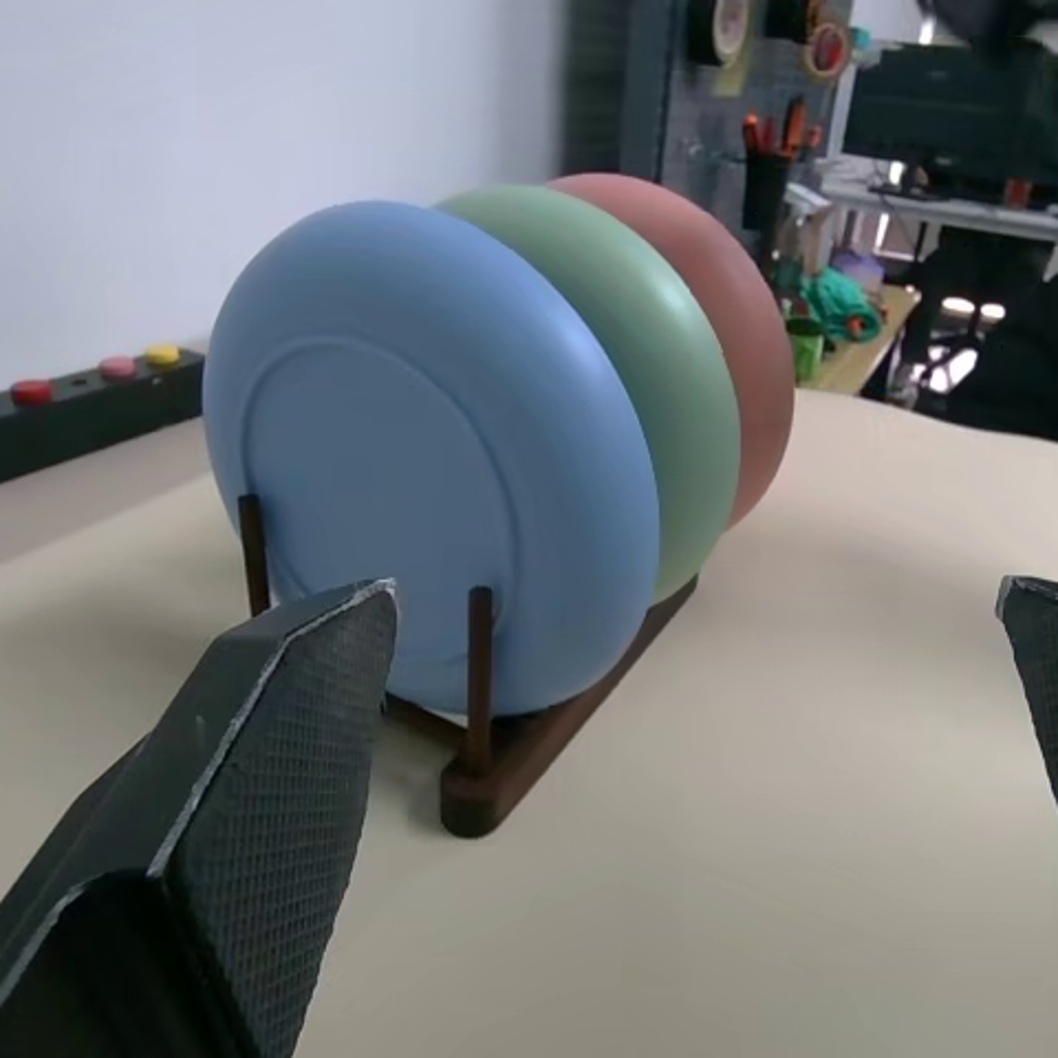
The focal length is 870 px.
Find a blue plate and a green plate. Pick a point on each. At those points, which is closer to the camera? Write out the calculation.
Blue plate: pixel (426, 419), depth ≈ 24.6 cm
Green plate: pixel (627, 292), depth ≈ 27.1 cm
Compare the depths: 24.6 < 27.1
Closer: blue plate
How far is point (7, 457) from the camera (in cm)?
47.6
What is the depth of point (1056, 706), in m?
0.090
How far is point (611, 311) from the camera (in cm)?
26.9
